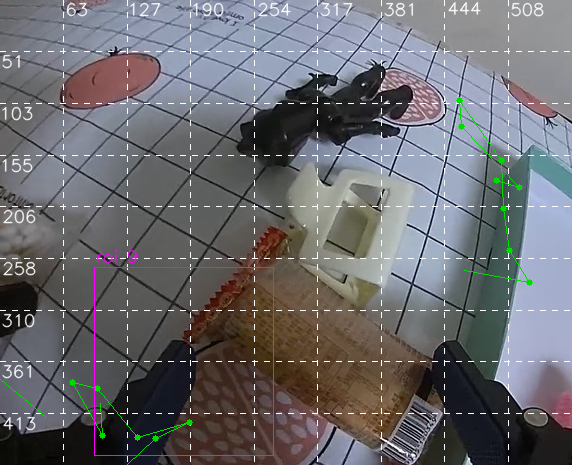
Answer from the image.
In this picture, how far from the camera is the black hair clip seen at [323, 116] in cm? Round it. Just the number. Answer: 16
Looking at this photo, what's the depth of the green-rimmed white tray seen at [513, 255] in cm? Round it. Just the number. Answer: 14
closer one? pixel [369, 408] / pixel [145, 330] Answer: pixel [369, 408]
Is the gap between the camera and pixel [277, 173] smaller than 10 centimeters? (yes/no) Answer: no
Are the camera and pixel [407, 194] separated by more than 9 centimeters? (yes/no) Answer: yes
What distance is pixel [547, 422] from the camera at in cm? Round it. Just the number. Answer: 6
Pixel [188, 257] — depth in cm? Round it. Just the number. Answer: 15
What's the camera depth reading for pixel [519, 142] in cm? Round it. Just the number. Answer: 22
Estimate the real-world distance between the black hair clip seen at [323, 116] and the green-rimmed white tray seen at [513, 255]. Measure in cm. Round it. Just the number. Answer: 11
